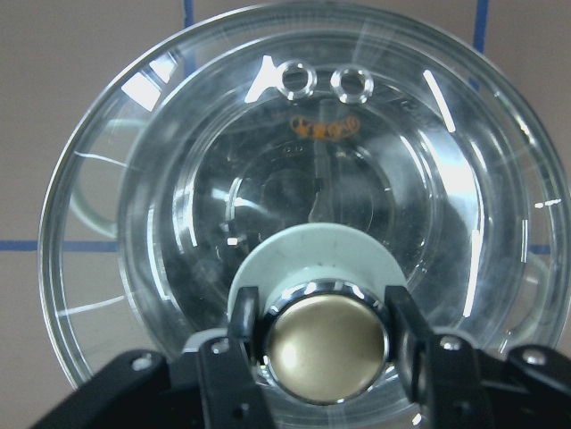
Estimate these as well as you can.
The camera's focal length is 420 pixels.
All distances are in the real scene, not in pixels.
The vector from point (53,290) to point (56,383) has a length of 0.286m.
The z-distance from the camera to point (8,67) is 0.345m.
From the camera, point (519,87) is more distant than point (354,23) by 0.190m.
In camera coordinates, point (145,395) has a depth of 0.098m.
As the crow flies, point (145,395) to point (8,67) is 0.359m.
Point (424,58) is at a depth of 0.187m.
